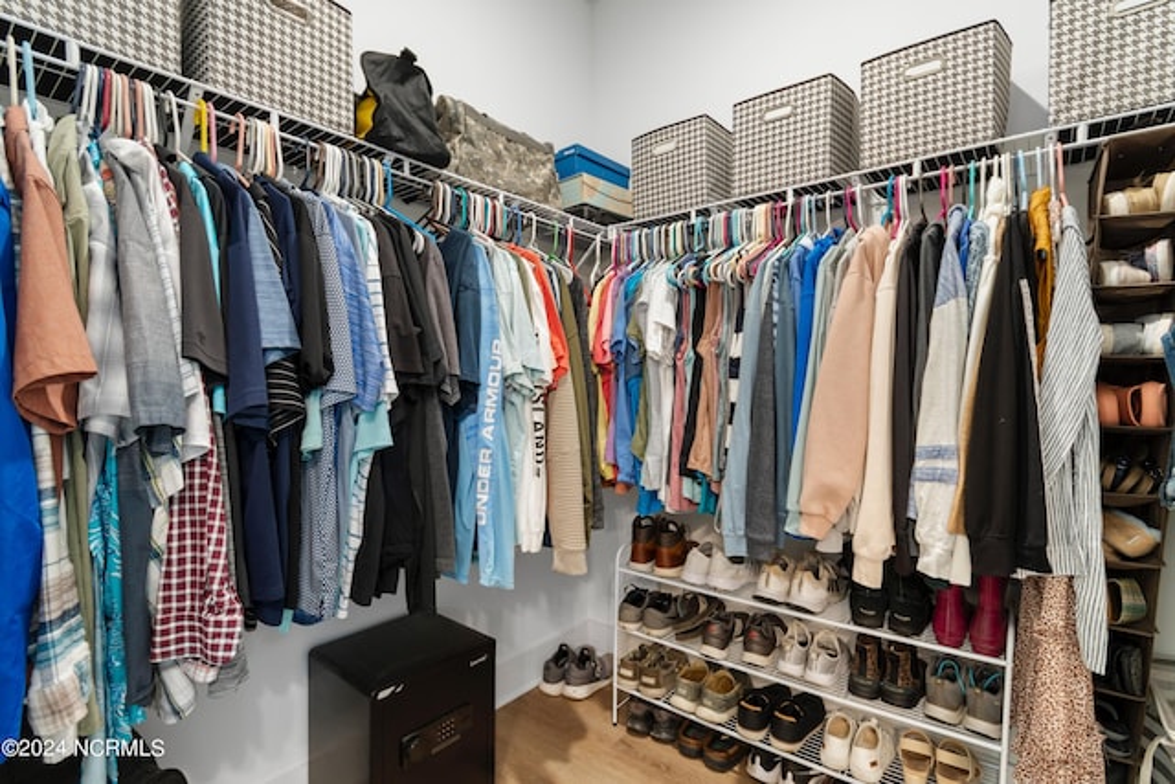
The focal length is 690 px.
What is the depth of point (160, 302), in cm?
113.7
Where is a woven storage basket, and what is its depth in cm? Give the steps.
Pixel: (937, 96)
Endpoints: (861, 136), (1010, 54)
Apparent span = √((1010 - 861)² + (136 - 54)²) = 170 px
Real span ≈ 42.1 cm
Depth = focal length · real span / apparent span = 690 · 42.1 / 170 = 170.9 cm
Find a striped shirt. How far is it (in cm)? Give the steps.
Pixel: (1073, 439)
Endpoints: (1065, 208), (1095, 671)
Apparent span = √((1095 - 1065)² + (671 - 208)²) = 464 px
Real span ≈ 90.4 cm
Depth = focal length · real span / apparent span = 690 · 90.4 / 464 = 134.4 cm
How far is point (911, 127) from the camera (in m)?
1.75
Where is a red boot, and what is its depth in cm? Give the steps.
Pixel: (990, 617)
Endpoints: (988, 654), (992, 577)
Apparent span = √((992 - 988)² + (654 - 577)²) = 77 px
Real span ≈ 17.8 cm
Depth = focal length · real span / apparent span = 690 · 17.8 / 77 = 159.5 cm
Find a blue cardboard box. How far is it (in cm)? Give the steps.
Pixel: (588, 166)
Endpoints: (555, 156), (626, 175)
Apparent span = √((626 - 555)² + (175 - 156)²) = 73 px
Real span ≈ 25.4 cm
Depth = focal length · real span / apparent span = 690 · 25.4 / 73 = 240.1 cm
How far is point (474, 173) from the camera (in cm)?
196.0
